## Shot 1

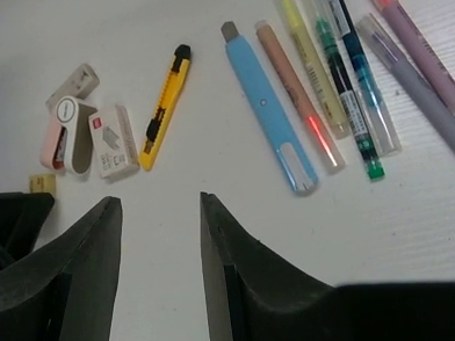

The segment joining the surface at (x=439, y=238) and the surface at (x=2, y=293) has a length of 269 mm.
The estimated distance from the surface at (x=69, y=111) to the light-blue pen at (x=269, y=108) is 168 mm.
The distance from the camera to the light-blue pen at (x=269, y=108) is 322 mm.
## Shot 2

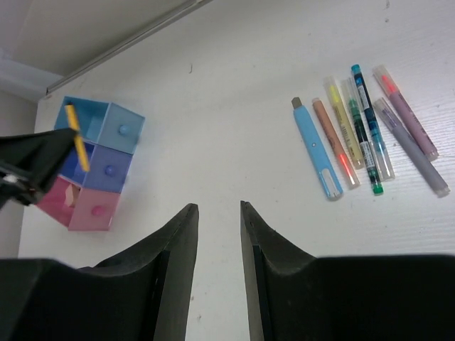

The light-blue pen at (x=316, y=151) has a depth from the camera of 335 mm.
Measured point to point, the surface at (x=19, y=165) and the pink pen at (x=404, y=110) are 408 mm apart.
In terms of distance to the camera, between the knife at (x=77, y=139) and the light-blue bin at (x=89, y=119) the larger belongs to the light-blue bin.
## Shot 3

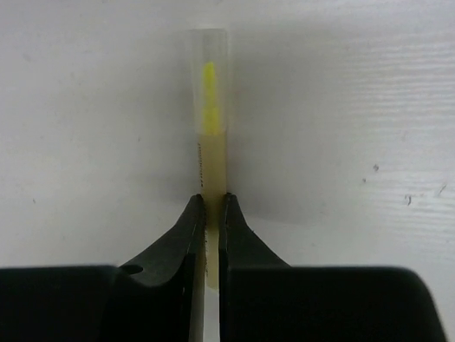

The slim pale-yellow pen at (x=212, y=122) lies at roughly 139 mm from the camera.
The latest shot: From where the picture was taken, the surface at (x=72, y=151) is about 164 mm away.
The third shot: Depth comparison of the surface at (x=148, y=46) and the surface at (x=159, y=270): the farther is the surface at (x=148, y=46).
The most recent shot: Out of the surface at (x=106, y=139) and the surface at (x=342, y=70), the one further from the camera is the surface at (x=106, y=139).
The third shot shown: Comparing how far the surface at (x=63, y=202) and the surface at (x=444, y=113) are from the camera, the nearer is the surface at (x=444, y=113).
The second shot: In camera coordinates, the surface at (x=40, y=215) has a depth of 652 mm.
